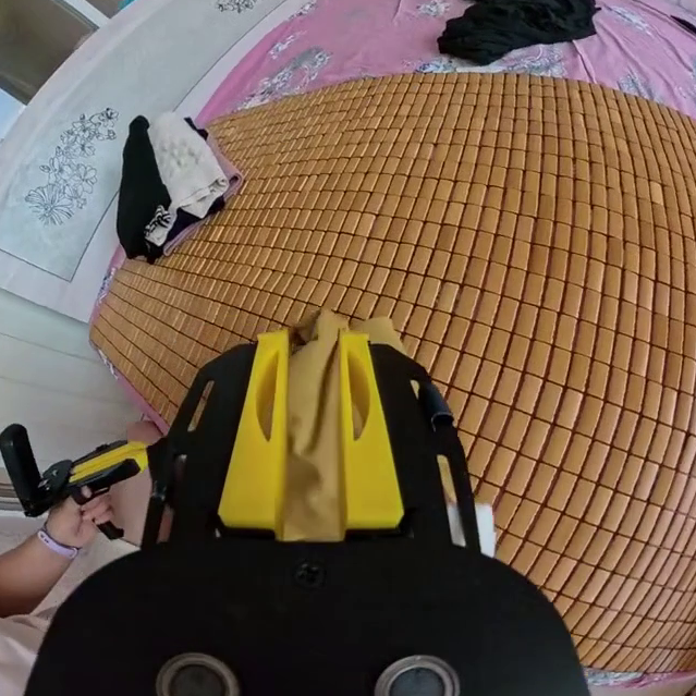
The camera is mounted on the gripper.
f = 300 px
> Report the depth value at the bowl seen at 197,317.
I don't see any bowl in this image.
> Which one is farther, camera-wise: the point at 207,284 or the point at 466,156?
That's the point at 207,284.
> Any bamboo mat in view? Answer yes or no.
yes
> Which is closer to the camera if you compare the point at 548,529 and the point at 283,142?
The point at 548,529 is closest.
